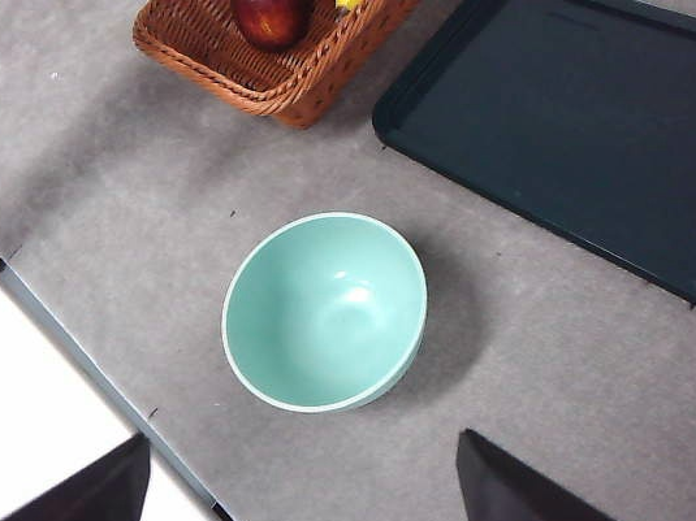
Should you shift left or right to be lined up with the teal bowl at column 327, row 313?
right
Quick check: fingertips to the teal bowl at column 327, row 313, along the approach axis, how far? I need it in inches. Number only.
9.6
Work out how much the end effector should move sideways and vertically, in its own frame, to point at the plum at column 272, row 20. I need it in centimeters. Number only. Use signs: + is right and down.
[-2.3, -11.6]
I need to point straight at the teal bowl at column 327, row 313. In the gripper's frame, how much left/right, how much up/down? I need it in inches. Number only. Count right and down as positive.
[0.6, 2.6]
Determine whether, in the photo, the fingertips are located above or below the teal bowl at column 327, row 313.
below
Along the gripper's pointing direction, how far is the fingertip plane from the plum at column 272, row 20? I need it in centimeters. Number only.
39.4
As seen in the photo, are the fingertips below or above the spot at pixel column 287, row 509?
above
